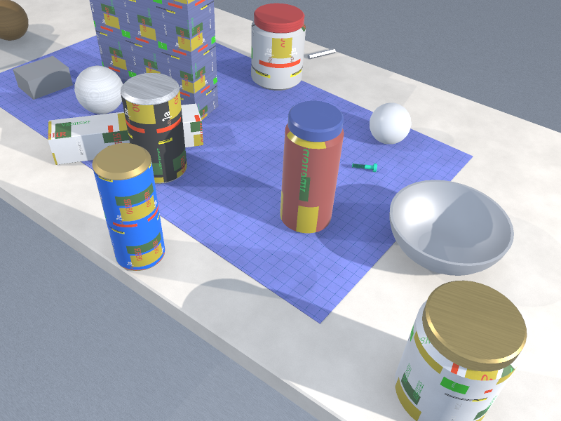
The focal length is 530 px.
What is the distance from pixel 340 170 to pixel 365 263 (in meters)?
0.163

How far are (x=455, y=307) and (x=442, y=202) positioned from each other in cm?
24.5

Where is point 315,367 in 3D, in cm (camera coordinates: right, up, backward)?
(3.2, -14.5, -49.5)

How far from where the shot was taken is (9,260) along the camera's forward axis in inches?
66.45

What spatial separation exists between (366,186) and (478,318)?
0.304 metres

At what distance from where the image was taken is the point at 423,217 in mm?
632

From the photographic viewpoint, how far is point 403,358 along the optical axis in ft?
1.490

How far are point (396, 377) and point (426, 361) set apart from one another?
0.076 meters

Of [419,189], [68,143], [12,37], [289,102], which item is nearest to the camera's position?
[419,189]

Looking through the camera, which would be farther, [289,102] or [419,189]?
[289,102]

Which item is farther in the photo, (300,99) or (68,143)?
(300,99)

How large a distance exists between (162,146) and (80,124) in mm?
135

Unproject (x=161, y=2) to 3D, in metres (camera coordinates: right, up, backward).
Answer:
(-0.148, 0.259, -0.665)

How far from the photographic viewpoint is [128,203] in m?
0.499

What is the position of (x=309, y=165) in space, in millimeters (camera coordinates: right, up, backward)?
(30, 45, -544)

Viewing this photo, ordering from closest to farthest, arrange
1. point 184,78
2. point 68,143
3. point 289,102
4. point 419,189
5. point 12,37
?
point 419,189 < point 68,143 < point 184,78 < point 289,102 < point 12,37

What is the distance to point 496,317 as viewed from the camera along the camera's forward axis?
40.5 centimetres

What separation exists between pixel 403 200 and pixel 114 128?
0.372 meters

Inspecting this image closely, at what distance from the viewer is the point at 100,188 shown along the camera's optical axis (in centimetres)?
49.4

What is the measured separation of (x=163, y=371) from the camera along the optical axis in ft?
4.702

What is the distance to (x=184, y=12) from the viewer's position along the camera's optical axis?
65.7 centimetres

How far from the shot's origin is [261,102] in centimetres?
81.8

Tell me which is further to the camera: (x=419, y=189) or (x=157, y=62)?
(x=157, y=62)
